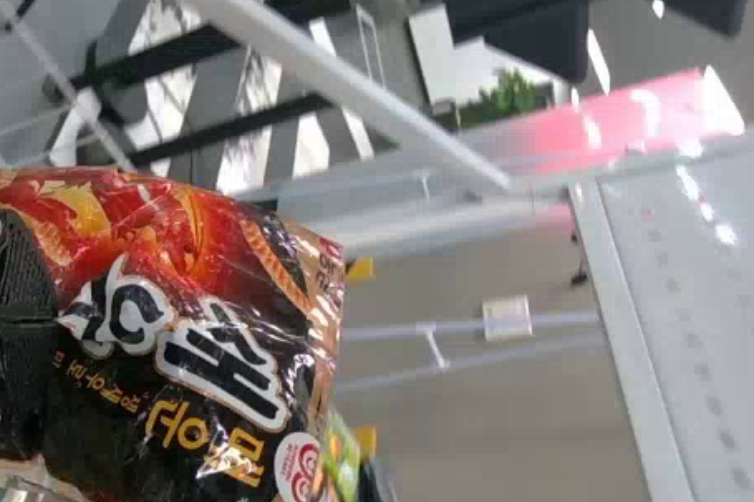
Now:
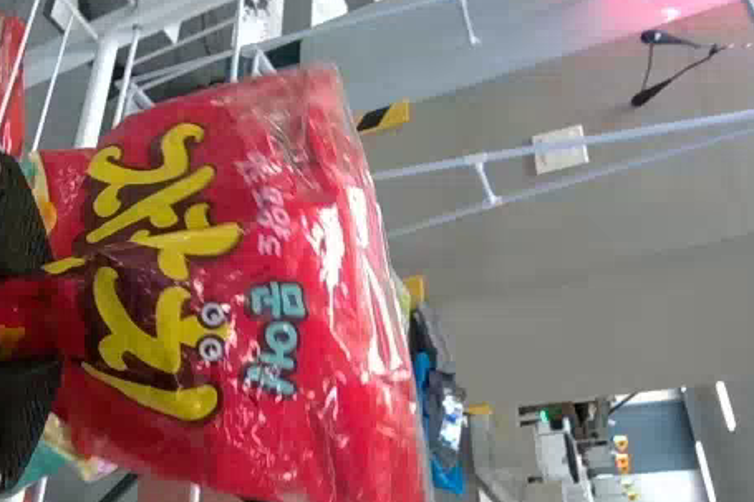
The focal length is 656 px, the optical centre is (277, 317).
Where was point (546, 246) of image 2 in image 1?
[491, 410]
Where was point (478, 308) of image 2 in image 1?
[427, 464]
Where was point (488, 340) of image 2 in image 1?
[437, 493]
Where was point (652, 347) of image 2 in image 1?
out of view
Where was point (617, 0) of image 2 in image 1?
hidden
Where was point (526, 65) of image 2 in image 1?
[479, 237]
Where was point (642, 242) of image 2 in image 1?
[577, 415]
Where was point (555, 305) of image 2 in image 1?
[500, 466]
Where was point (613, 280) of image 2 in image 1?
[553, 448]
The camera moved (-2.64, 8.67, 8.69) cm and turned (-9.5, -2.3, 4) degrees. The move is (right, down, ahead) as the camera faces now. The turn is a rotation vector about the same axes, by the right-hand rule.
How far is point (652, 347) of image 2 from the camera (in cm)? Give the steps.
Match in image 1: out of view, so can't triangulate
Estimated depth ≈ 164.4 cm
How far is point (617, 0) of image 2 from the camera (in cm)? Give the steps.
Match in image 1: hidden, so can't triangulate
Estimated depth ≈ 156.0 cm
